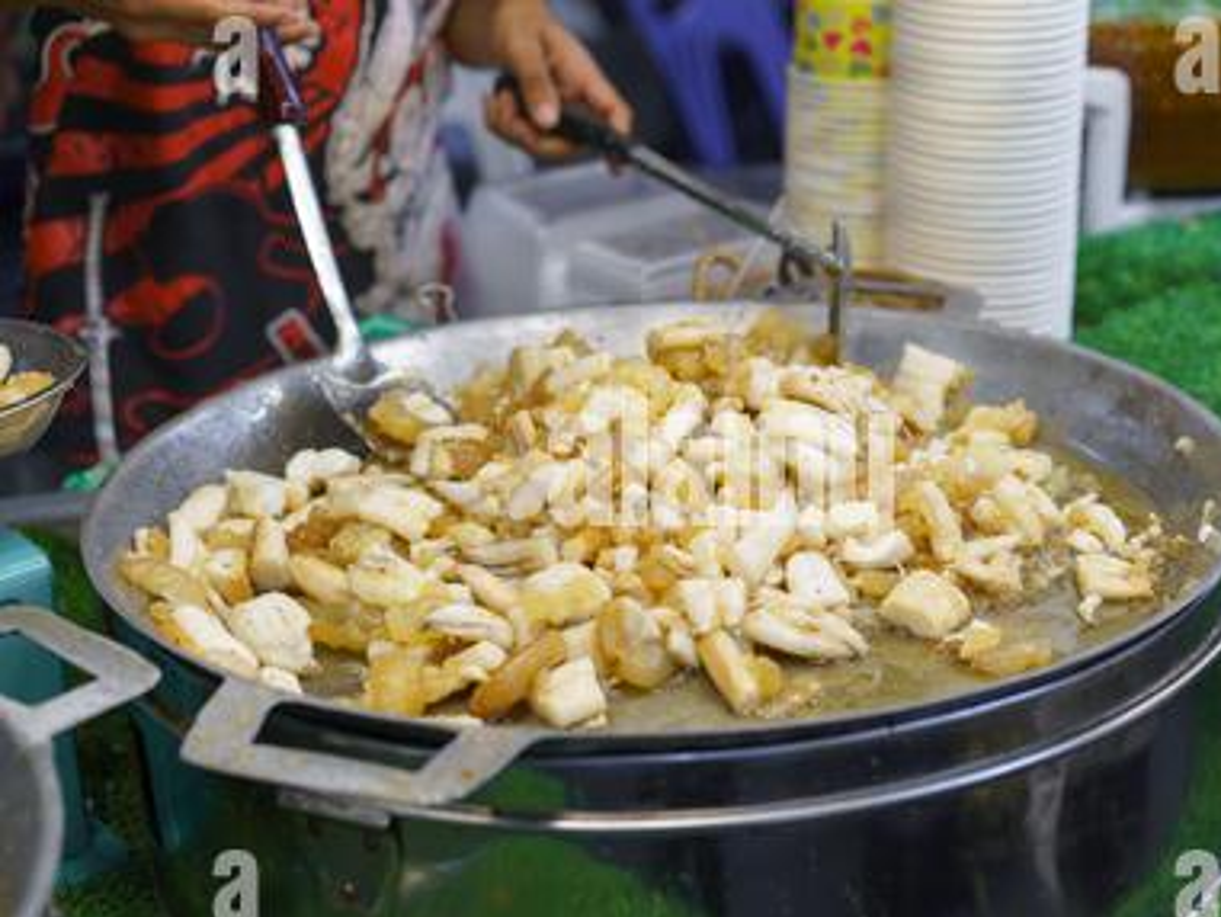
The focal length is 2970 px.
Input: How far does the large metal frying pan at column 450, row 354 sit from the pan handle at column 334, row 771 (feet)? Answer in JSON.
Output: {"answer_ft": 1.5}
Input: The pan handle at column 334, row 771 or the large metal frying pan at column 450, row 354: which one is farther away from the camera? Answer in JSON.
Output: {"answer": "large metal frying pan"}
